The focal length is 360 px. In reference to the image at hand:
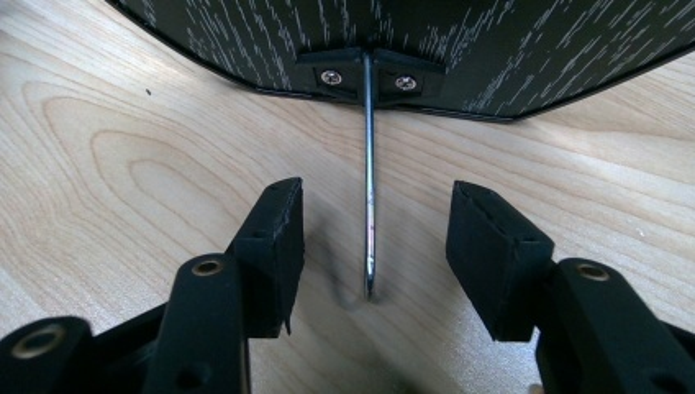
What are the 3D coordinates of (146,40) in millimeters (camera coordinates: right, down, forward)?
(-88, -69, 156)

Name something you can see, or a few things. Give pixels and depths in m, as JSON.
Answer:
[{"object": "thin metal rod", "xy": [369, 176], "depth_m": 0.113}]

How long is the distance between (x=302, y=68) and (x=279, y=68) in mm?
11

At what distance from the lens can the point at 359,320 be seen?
98 millimetres

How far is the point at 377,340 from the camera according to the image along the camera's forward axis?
96 millimetres

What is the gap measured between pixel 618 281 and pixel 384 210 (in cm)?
6.5

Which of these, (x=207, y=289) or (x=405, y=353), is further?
(x=405, y=353)

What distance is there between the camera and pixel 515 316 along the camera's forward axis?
2.79 inches

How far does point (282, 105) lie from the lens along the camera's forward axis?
0.137 metres

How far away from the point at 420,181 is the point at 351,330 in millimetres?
54

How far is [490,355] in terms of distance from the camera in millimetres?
94

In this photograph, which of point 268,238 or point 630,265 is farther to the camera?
point 630,265

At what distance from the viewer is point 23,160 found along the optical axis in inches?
4.88

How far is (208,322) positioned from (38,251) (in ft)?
0.296

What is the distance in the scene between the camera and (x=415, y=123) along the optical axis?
134mm

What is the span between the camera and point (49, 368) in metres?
0.048

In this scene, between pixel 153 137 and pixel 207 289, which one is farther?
pixel 153 137

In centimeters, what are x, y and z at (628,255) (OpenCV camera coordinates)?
(8.7, 1.8, 10.9)
